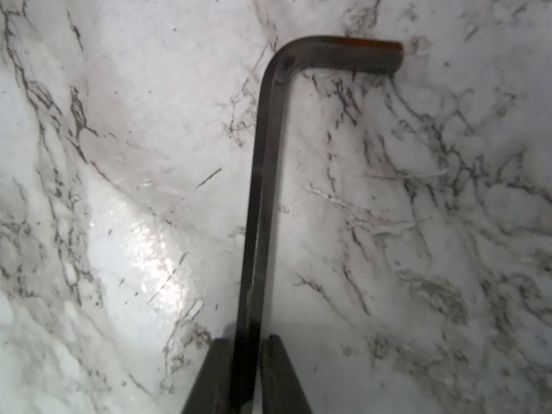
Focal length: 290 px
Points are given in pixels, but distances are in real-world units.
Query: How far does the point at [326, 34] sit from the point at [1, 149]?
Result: 122 millimeters
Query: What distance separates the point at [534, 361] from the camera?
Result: 102 millimeters
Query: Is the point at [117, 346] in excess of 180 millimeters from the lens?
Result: nope
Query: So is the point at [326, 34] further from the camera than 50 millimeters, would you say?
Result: yep
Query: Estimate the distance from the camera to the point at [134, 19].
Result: 95 millimeters
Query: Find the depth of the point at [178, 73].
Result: 96 millimeters
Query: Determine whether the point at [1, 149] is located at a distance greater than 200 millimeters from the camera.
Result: nope
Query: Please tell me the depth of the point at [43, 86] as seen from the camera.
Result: 95 millimeters
